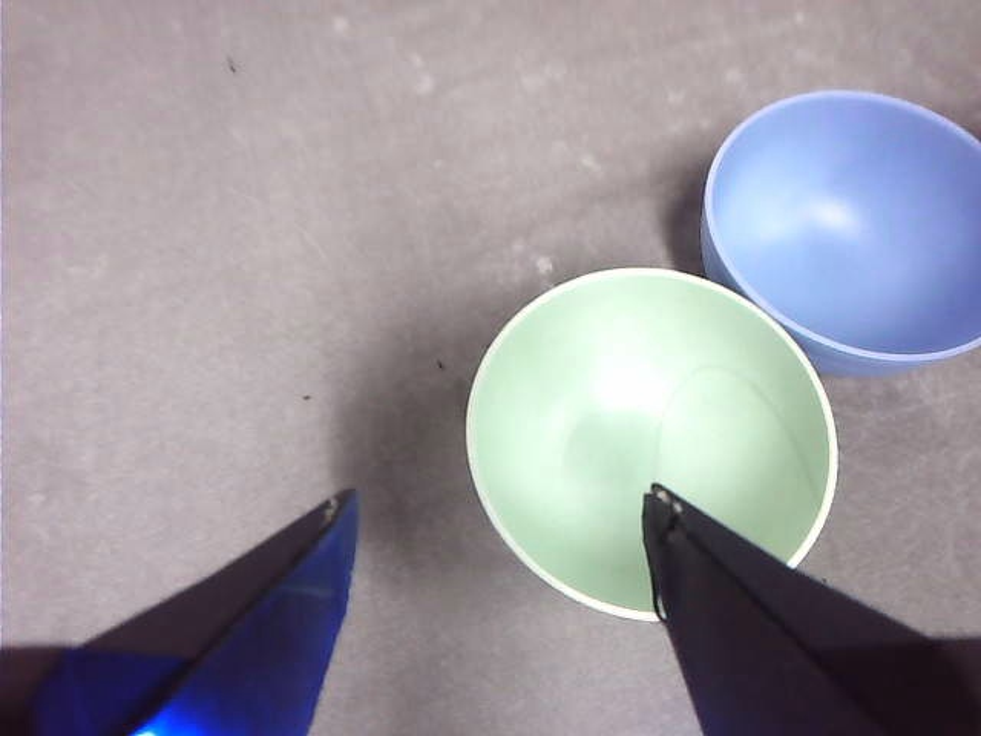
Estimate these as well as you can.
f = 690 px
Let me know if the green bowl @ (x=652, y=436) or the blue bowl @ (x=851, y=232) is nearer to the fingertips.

The green bowl

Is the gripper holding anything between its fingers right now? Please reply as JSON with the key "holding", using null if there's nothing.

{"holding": null}

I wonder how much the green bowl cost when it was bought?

I can't tell what the green bowl cost from a photo.

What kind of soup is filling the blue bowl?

There's no soup in the blue bowl; it's empty.

